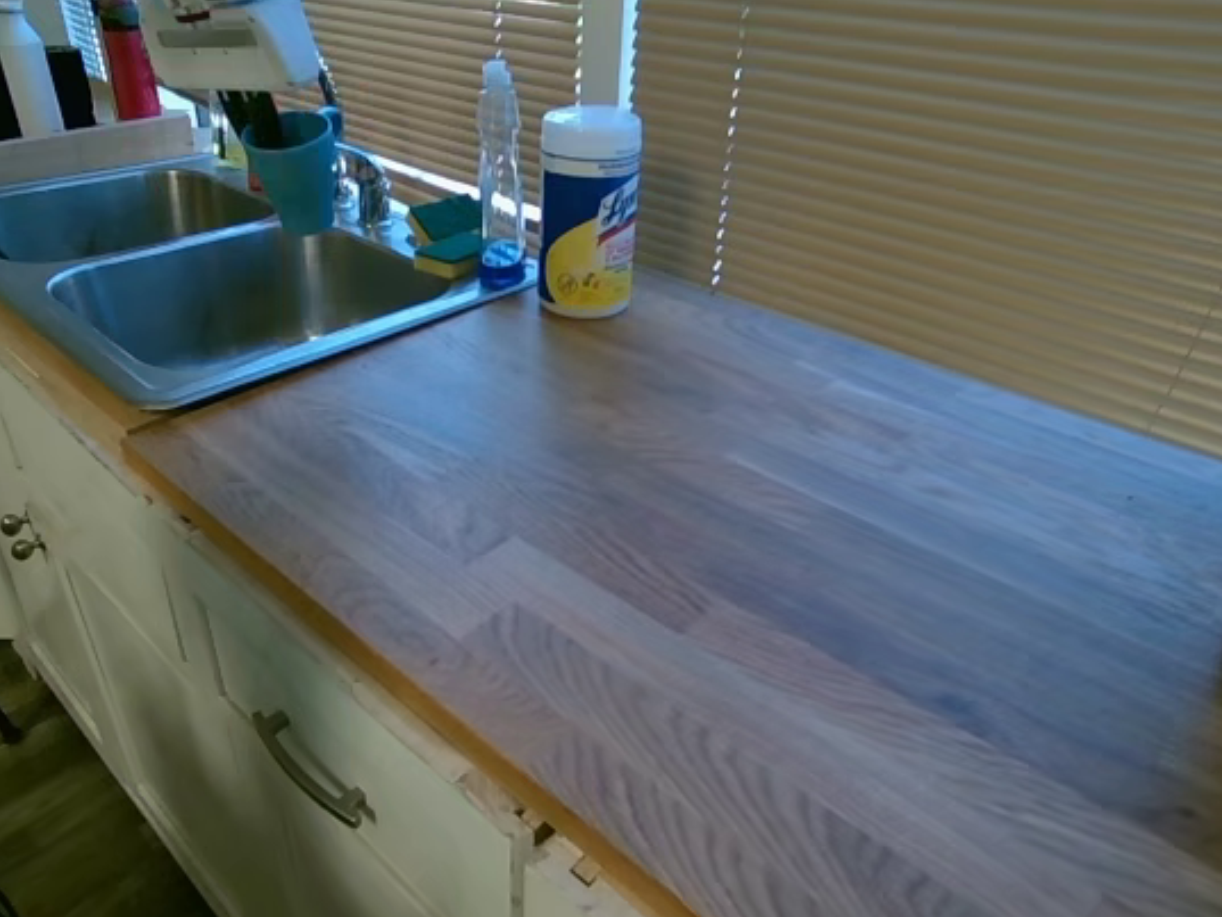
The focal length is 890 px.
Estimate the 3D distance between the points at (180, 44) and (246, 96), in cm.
7.6
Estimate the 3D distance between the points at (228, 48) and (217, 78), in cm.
4.2
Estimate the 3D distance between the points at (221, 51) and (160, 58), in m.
0.098
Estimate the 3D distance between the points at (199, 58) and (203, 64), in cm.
0.7
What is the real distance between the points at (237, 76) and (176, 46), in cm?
7.8
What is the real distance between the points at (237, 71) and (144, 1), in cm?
13.2
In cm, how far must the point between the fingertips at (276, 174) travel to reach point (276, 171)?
1.3
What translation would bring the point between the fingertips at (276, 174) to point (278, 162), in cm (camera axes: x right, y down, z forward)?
0.6, -0.7, -1.4
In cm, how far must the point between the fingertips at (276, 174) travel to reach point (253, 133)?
4.9
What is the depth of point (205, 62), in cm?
81.1
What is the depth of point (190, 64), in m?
0.826
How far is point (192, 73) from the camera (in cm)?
83.2
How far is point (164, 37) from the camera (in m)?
0.826
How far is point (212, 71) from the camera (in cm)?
81.3
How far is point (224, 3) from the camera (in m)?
0.735
